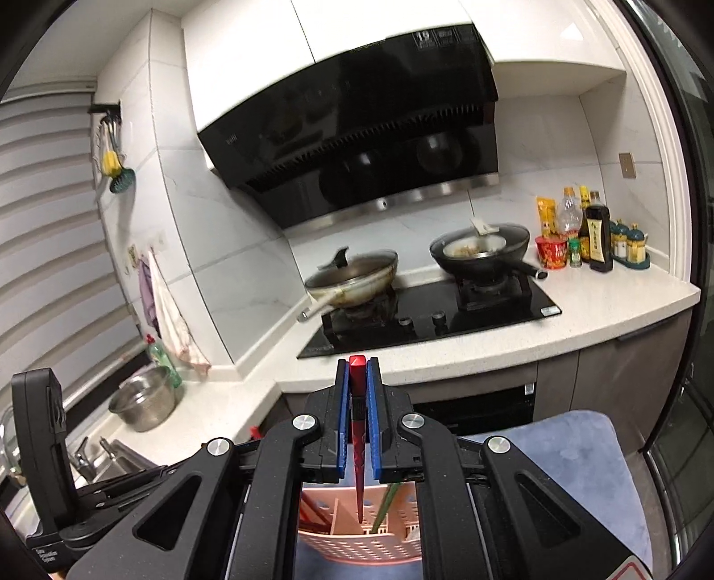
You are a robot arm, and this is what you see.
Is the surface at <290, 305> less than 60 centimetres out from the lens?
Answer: Nope
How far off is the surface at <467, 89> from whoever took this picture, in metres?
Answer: 0.532 metres
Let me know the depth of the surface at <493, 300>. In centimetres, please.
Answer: 74.1 centimetres
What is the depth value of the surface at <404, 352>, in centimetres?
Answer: 67.5 centimetres
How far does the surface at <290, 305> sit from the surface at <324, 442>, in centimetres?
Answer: 109.4 centimetres
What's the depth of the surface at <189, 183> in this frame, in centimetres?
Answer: 68.4 centimetres
